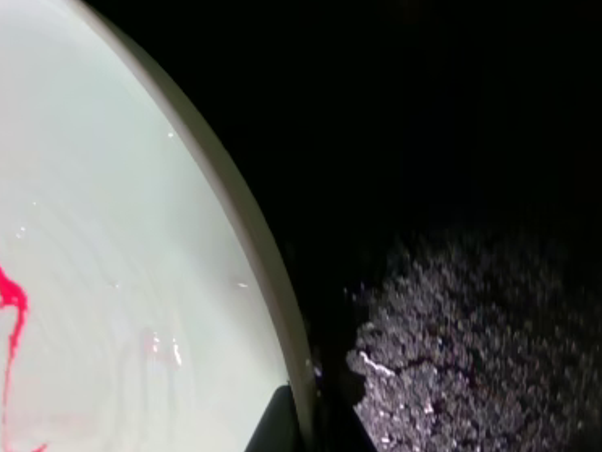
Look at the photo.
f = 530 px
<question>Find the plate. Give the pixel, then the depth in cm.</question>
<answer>x=25, y=187, 11.8 centimetres</answer>
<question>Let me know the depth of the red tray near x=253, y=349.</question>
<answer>not visible</answer>
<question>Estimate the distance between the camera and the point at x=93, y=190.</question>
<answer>~11.3 centimetres</answer>
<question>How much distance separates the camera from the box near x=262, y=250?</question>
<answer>can't see any box</answer>
